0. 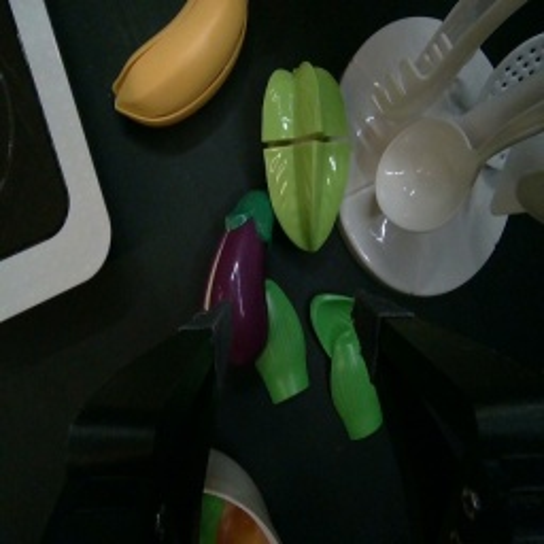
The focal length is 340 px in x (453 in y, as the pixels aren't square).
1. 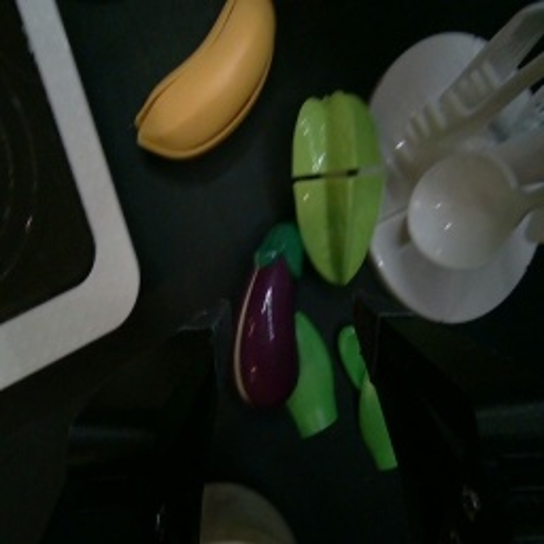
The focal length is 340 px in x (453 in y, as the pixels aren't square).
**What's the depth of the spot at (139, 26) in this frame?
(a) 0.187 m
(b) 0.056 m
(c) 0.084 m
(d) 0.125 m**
(a)

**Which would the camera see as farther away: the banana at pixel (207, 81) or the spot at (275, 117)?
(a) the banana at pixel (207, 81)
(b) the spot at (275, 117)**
(b)

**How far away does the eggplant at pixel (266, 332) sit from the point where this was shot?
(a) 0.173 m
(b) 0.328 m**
(a)

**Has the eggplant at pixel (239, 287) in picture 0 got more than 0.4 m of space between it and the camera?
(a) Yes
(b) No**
(b)

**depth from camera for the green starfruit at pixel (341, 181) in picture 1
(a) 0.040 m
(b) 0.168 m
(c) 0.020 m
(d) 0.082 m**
(b)

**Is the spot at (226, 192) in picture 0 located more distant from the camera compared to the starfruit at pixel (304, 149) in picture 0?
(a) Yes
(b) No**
(a)

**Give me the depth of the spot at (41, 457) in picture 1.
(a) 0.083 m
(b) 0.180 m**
(b)

